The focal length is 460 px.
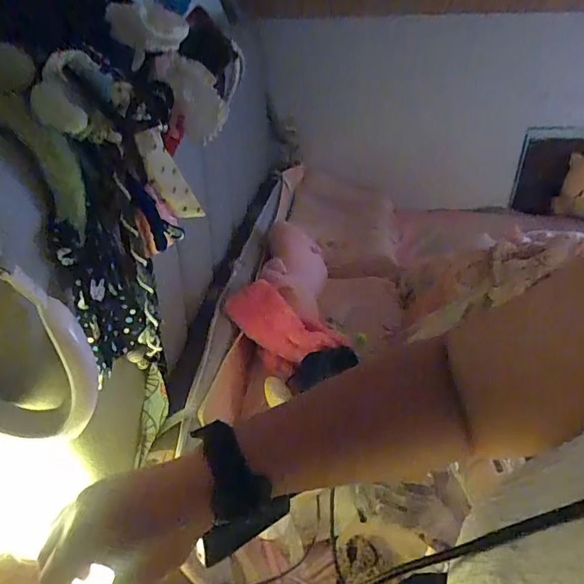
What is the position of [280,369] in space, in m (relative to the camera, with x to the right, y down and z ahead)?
(-0.022, 0.152, 0.906)

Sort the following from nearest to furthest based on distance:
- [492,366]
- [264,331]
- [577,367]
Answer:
[577,367]
[492,366]
[264,331]

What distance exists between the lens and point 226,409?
0.911 meters

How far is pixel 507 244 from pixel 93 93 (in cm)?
86.5

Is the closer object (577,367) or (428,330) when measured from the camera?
(577,367)

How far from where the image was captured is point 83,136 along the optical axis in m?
0.422

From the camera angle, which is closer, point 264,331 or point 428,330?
point 264,331

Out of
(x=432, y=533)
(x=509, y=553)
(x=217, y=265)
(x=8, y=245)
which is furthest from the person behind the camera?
(x=217, y=265)

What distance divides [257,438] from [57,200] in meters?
0.280

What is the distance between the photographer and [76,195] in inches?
16.62

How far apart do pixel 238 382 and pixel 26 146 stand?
24.21 inches

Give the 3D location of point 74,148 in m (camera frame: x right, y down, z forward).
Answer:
(-0.195, -0.129, 0.414)

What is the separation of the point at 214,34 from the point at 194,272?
0.457 meters

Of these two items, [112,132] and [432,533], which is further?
[432,533]

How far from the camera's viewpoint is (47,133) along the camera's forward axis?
38.8 cm

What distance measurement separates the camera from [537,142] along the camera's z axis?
1.662 m

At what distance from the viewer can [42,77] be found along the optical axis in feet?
1.267

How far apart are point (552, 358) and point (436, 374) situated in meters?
0.076

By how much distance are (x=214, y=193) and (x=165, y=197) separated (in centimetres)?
57.9

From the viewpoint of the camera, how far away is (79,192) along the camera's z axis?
0.426 meters

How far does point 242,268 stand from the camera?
113.1cm

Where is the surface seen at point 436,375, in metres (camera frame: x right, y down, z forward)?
(0.106, 0.061, 0.338)

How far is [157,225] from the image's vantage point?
0.479m
